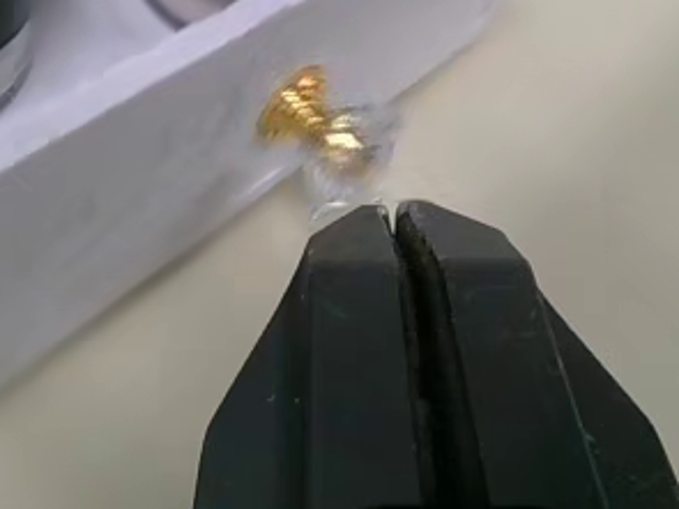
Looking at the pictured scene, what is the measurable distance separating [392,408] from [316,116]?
6.6cm

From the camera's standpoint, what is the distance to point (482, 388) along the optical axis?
66 mm

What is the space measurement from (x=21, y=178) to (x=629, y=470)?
0.06 meters

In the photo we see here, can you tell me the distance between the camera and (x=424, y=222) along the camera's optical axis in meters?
0.09

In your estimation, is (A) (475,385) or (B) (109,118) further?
(B) (109,118)

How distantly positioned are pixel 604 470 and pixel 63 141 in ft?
0.18

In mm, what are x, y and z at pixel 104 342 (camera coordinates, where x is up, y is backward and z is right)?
(-13, -137, -36)

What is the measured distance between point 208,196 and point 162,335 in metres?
0.02

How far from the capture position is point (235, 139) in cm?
12.0

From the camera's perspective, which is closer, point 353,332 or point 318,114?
point 353,332

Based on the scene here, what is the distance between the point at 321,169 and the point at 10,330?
4.9 centimetres

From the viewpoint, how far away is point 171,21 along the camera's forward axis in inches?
6.05

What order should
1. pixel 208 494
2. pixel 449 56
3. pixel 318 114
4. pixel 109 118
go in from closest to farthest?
pixel 208 494 → pixel 109 118 → pixel 318 114 → pixel 449 56

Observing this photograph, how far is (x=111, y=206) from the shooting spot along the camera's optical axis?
10.9 cm

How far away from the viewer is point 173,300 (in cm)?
14.4

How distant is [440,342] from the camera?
7.1 cm

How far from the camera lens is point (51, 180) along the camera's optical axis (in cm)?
8.9

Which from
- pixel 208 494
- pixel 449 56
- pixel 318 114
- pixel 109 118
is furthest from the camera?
pixel 449 56

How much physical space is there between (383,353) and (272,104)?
61 millimetres

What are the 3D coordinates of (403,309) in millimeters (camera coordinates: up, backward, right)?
(-4, -74, 5)

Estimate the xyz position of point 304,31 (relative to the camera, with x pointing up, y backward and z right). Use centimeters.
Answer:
(2.8, -11.1, -0.4)

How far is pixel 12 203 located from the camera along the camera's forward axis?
0.293 feet
